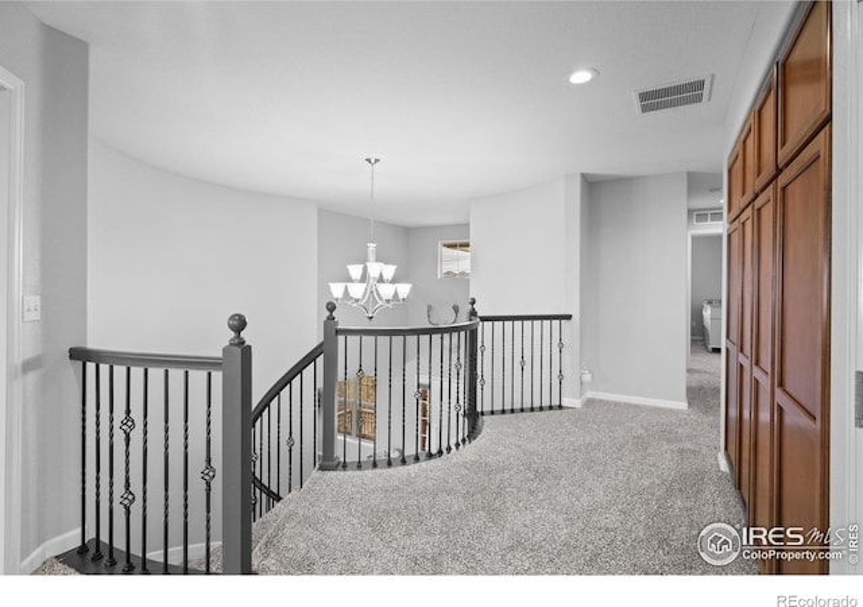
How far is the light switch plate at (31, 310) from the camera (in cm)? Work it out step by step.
Endpoints: (31, 295), (31, 321)
Physical size ~ 12.0 cm
Apparent size = 321 - 295 = 26 px
Focal length ~ 440 px
Depth = focal length * physical size / apparent size = 440 * 12.0 / 26 = 203.1 cm
